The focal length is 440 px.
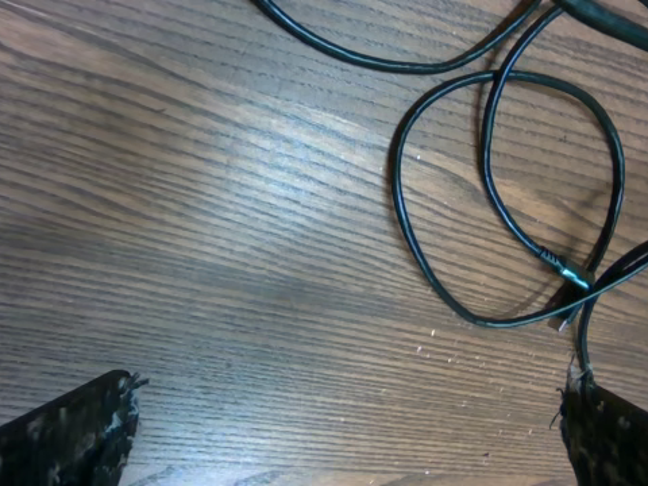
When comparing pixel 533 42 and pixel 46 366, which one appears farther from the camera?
pixel 533 42

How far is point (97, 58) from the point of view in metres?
0.16

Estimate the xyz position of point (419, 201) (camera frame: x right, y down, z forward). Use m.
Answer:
(0.045, -0.019, 0.205)

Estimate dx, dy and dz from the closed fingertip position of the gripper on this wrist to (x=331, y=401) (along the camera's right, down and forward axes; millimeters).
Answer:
(-2, 42, 116)

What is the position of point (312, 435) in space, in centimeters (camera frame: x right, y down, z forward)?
(-0.5, 9.2, 21.1)

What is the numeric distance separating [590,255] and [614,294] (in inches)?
1.34

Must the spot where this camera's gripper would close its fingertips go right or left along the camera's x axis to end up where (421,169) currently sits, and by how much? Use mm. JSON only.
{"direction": "right", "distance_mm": 40}

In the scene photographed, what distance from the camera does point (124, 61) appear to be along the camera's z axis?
0.17 m

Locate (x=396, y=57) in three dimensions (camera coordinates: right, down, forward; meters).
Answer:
(0.032, -0.082, 0.191)

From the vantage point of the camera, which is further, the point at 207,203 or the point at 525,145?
the point at 525,145

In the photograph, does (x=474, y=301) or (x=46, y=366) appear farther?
(x=474, y=301)

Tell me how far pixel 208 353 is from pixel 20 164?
0.10 meters

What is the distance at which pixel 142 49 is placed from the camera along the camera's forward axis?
0.17 meters

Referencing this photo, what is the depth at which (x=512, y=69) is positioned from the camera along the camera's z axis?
0.678 feet

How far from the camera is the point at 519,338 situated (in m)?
0.23

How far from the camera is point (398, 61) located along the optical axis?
0.628ft

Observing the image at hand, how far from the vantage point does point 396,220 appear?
0.20 metres

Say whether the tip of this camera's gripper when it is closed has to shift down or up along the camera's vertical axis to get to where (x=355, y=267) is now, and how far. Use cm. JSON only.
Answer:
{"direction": "up", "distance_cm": 2.2}

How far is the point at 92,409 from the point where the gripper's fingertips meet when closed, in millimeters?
50

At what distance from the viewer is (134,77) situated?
0.17 metres

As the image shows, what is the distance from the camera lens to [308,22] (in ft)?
0.59

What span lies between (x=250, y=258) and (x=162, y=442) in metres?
0.09

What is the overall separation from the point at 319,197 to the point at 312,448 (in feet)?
0.40

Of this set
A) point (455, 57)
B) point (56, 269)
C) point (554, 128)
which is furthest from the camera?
point (554, 128)

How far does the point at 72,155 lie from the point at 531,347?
0.24 metres

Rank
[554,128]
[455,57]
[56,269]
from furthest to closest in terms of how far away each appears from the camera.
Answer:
[554,128] > [455,57] > [56,269]

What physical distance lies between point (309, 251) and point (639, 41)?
0.21 m
